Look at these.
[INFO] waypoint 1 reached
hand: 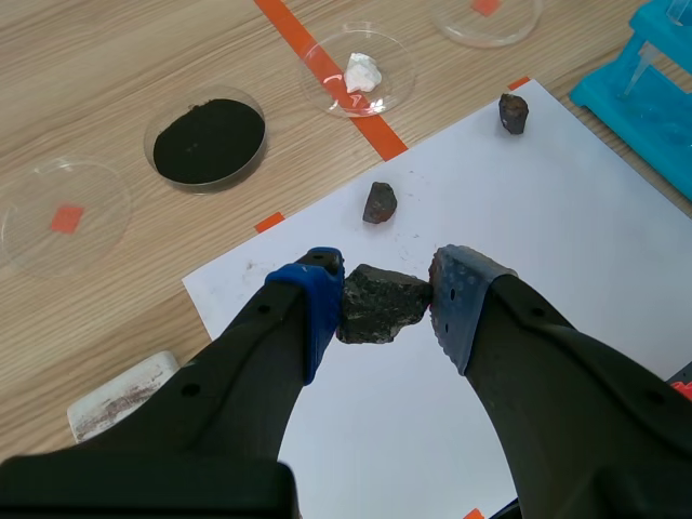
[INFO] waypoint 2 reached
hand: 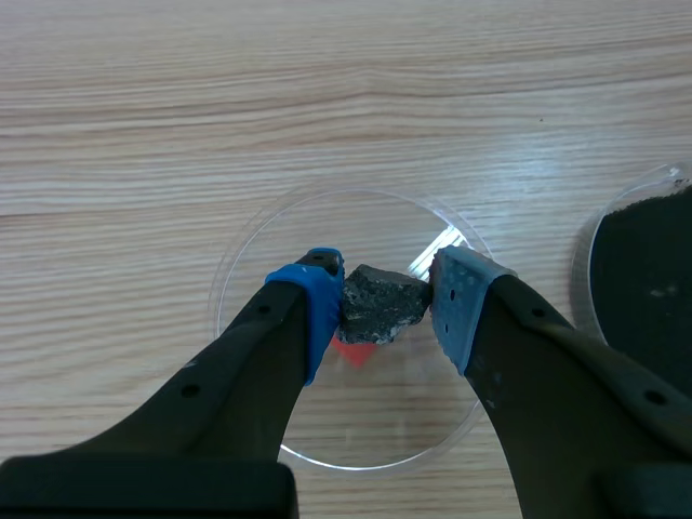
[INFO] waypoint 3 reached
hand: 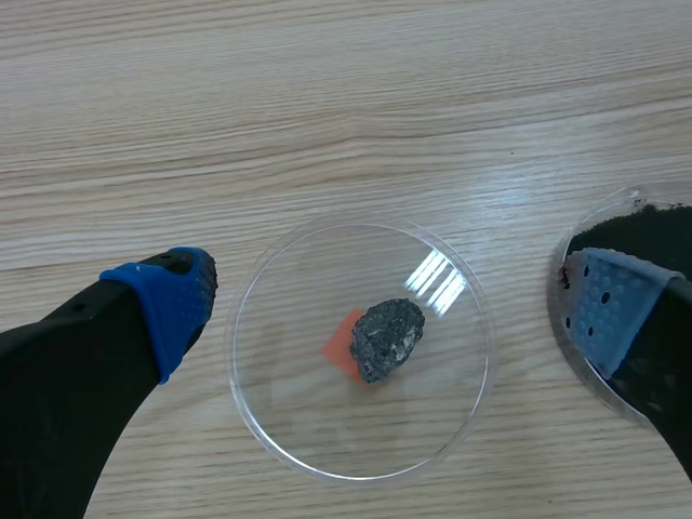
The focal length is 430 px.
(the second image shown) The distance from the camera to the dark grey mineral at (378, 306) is 14.1 centimeters.
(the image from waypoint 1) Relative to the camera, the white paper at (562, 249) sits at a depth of 27.5 centimeters.
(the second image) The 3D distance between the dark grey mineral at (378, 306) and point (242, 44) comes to 12.5 centimeters.
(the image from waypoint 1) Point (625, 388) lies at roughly 7.4 centimeters from the camera.
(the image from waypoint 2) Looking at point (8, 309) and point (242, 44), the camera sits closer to point (8, 309).
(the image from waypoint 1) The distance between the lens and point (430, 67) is 34.0 centimeters.
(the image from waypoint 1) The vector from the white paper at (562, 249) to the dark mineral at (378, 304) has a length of 18.8 centimeters.
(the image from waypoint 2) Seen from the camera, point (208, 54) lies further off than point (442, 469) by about 4.6 centimeters.
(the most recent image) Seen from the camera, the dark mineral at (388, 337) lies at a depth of 14.1 centimeters.
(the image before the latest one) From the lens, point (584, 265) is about 14.6 centimeters away.
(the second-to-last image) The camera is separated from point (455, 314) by 12.9 centimeters.
